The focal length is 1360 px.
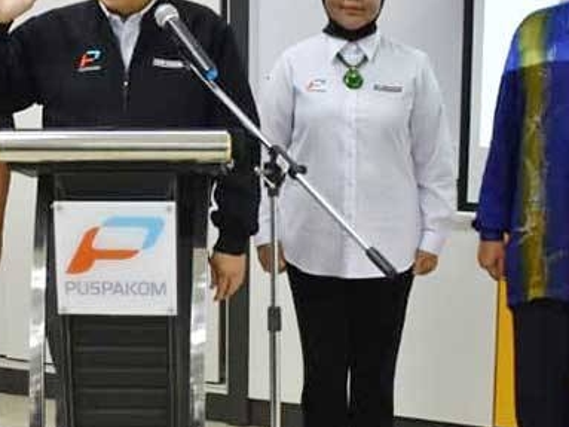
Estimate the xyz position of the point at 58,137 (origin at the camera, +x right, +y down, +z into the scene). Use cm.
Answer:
(-43, -15, 259)

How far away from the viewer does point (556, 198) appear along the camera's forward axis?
3408mm

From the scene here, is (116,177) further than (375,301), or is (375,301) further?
(375,301)

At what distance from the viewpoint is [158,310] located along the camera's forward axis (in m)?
2.70

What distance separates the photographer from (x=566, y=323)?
350 centimetres

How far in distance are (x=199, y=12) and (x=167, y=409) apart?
87 cm

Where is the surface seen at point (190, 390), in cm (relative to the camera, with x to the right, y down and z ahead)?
(-19, 36, 276)

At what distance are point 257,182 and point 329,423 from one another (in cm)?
92

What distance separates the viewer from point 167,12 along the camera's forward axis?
8.09 ft

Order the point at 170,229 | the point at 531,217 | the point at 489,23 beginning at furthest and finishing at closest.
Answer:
the point at 489,23 → the point at 531,217 → the point at 170,229

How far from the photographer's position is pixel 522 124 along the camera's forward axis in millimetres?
3467

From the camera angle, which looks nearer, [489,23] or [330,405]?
[330,405]

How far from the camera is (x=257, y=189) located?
9.99 feet

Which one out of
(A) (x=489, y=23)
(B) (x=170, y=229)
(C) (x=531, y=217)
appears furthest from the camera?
(A) (x=489, y=23)

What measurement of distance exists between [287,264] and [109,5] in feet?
3.24

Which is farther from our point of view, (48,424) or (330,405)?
(330,405)

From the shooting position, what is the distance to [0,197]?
3.38m

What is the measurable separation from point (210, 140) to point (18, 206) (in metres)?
2.70

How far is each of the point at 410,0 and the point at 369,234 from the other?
3.94 feet

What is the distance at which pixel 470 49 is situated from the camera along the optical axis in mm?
4364

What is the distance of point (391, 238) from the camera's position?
140 inches

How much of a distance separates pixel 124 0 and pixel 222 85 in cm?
29

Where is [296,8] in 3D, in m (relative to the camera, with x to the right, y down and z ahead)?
(0.04, -0.69, 4.61)
